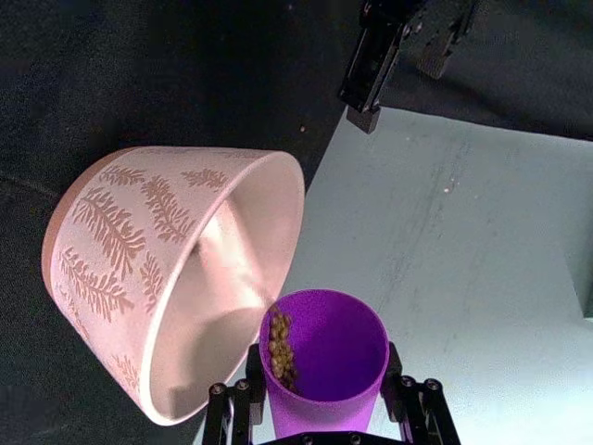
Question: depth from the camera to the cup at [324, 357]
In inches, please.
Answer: about 6.7 inches

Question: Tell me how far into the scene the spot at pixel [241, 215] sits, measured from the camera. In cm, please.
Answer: about 23.4 centimeters

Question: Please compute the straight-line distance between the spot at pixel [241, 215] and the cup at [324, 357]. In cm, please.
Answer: about 10.5 centimeters

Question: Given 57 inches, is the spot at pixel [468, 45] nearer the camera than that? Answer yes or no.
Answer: yes

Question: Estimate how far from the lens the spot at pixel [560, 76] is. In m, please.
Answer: about 0.647 meters

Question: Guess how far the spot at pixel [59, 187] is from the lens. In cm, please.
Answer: about 15.5 centimeters

